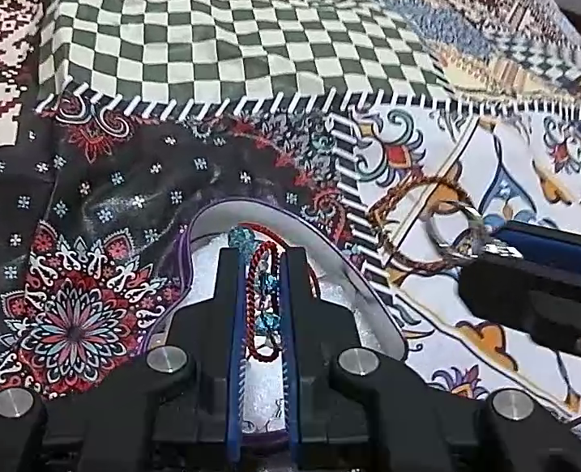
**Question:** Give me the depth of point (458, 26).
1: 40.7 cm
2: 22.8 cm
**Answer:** 1

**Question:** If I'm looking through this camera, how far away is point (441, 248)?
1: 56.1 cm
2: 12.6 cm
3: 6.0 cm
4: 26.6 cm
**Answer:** 4

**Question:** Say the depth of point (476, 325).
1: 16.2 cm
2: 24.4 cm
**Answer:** 2

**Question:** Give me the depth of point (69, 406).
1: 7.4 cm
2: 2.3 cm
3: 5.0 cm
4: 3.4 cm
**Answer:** 1

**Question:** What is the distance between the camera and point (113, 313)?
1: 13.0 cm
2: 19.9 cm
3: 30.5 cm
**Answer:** 2

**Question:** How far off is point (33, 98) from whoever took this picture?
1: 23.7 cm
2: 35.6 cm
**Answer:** 1

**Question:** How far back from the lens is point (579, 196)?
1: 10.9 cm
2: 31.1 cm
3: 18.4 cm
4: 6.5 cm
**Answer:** 2

